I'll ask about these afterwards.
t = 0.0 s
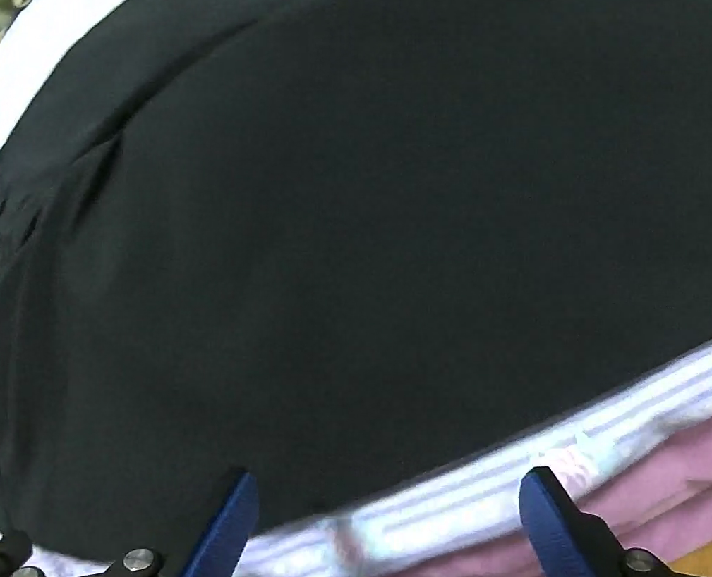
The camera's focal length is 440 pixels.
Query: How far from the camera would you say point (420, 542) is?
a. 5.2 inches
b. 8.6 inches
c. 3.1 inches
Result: a.
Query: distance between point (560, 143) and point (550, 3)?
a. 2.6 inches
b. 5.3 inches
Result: a.
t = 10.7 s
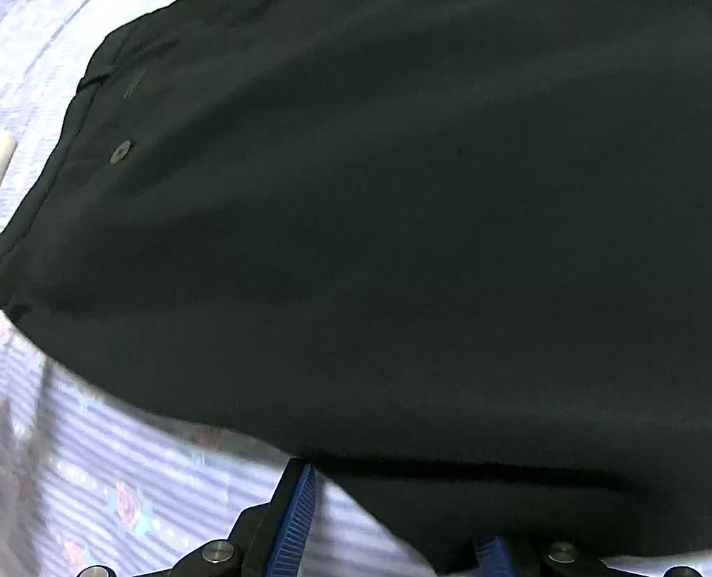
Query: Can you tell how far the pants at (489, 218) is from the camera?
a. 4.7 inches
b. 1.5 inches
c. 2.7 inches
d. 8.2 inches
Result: a.
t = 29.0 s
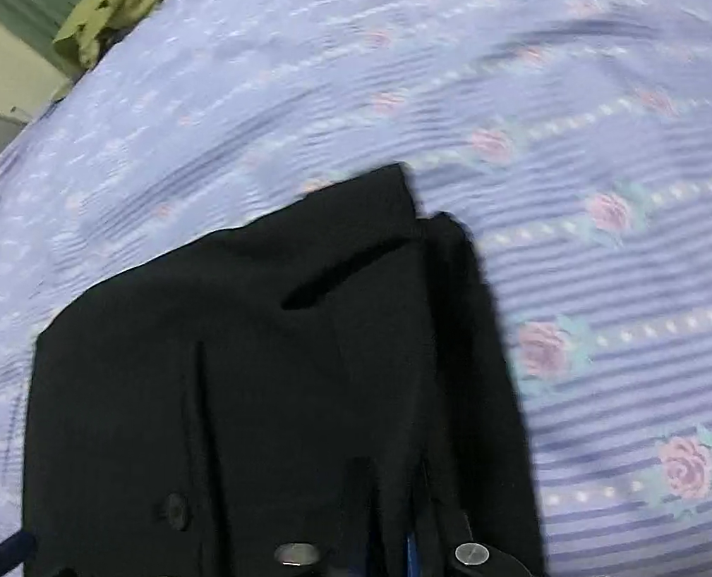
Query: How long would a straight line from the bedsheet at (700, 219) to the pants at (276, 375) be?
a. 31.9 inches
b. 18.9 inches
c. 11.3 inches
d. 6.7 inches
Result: d.
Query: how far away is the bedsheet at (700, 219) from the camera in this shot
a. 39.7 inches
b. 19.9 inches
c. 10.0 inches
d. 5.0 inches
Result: d.
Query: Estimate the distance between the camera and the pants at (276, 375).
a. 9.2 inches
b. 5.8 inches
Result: b.
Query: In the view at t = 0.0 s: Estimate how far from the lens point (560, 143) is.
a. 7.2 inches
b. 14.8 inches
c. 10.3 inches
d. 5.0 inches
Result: d.
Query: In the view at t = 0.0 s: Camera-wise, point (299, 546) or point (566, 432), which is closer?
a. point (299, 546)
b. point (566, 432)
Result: b.
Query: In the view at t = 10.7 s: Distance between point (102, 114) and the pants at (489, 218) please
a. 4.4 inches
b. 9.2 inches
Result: b.
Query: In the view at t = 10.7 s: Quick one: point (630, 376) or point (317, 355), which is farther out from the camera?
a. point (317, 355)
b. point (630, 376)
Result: a.
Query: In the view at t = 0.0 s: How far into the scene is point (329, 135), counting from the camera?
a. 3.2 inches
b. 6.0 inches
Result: b.
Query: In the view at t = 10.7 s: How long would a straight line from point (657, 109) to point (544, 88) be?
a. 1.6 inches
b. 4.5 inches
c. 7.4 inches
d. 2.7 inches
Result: a.
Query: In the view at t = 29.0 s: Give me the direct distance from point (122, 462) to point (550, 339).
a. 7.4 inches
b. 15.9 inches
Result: a.
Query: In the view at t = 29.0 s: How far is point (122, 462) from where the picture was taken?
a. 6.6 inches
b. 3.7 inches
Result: a.
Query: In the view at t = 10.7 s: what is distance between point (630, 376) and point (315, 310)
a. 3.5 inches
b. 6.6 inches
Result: a.
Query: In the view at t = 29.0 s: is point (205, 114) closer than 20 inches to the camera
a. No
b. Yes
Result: b.
